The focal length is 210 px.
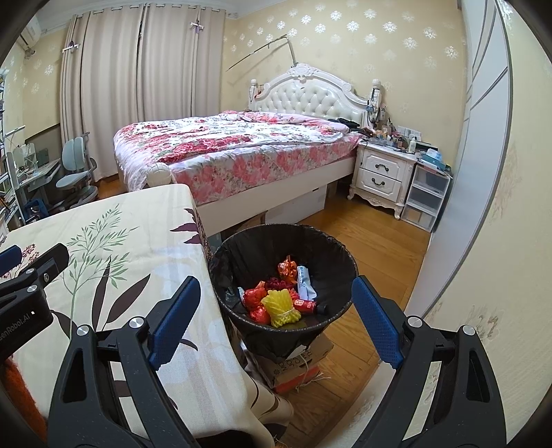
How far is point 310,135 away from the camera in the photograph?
1.32 m

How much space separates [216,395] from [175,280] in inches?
6.09

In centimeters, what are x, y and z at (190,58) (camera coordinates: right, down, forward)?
(-126.3, -239.5, 222.6)

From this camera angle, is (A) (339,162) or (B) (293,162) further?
(A) (339,162)

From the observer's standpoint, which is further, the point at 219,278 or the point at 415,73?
the point at 415,73

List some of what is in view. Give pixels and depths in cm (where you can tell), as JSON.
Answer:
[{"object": "floral quilt", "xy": [235, 145], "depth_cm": 91.8}, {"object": "cardboard box", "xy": [297, 362], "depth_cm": 43.9}, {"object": "white nightstand", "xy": [383, 172], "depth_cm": 158.6}, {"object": "orange wrapper", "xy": [288, 269], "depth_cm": 46.9}, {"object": "black-lined trash bin", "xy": [221, 262], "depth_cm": 38.8}, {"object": "yellow foam net", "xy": [281, 307]}]

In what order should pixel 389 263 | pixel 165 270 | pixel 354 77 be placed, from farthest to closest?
pixel 354 77 > pixel 389 263 > pixel 165 270

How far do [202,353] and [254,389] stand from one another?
2.59 inches

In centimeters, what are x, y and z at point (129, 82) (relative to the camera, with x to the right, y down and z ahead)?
(-190.8, -181.9, 181.0)

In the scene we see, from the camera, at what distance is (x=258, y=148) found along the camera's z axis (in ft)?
3.21

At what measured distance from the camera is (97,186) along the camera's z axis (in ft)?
6.72

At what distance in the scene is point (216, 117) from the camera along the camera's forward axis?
88.00 inches

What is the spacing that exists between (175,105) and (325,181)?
8.048 feet

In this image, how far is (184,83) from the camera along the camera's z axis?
238.5 cm

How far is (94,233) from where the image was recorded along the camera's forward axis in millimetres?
297

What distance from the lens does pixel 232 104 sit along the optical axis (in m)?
3.12

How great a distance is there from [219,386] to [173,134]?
1424mm

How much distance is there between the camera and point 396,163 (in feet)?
4.87
